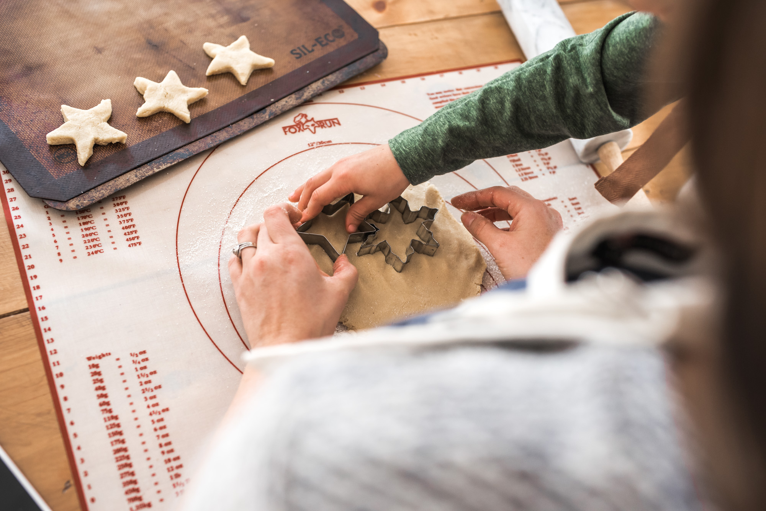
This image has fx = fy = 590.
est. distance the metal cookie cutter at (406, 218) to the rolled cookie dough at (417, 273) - 62 millimetres
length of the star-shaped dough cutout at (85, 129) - 80 millimetres
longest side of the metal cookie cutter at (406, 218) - 96 millimetres
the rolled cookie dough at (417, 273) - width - 158 millimetres
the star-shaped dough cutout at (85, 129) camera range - 584 millimetres
